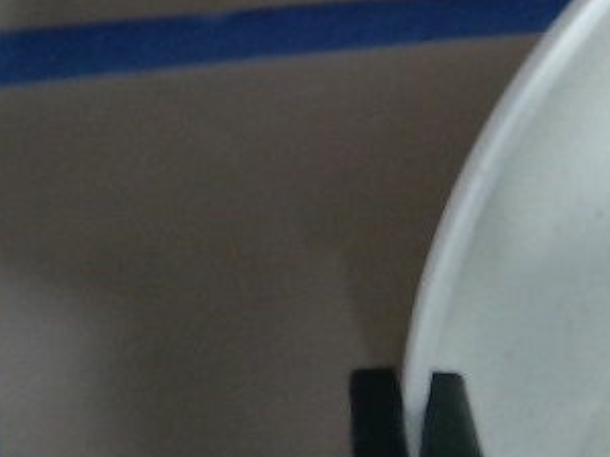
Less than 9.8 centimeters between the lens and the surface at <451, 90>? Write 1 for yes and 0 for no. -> 0
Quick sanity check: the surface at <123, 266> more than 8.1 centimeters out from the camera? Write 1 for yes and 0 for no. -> 1
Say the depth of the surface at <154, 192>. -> 19.1 centimeters
